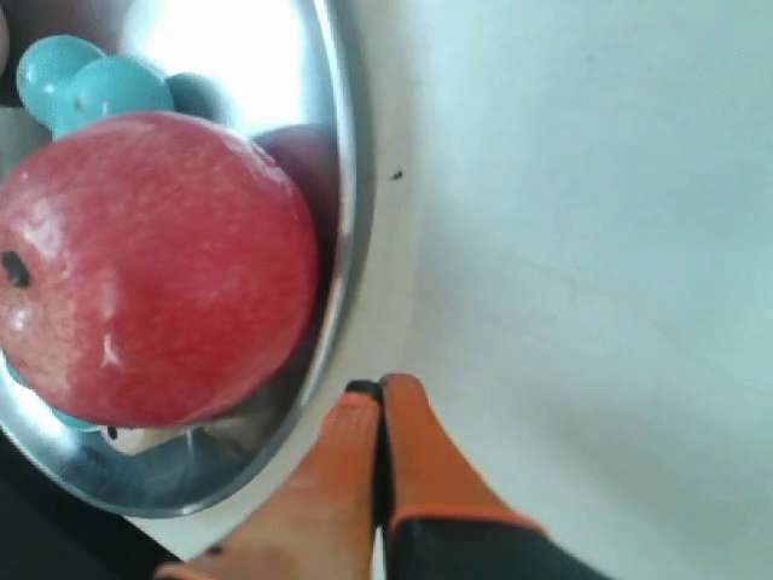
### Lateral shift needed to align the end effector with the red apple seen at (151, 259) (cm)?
Around 4.6 centimetres left.

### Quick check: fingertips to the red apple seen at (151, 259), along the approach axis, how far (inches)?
It's 0.4 inches.

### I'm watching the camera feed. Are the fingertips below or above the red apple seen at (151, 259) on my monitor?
The fingertips appear below the red apple seen at (151, 259) in the camera image.

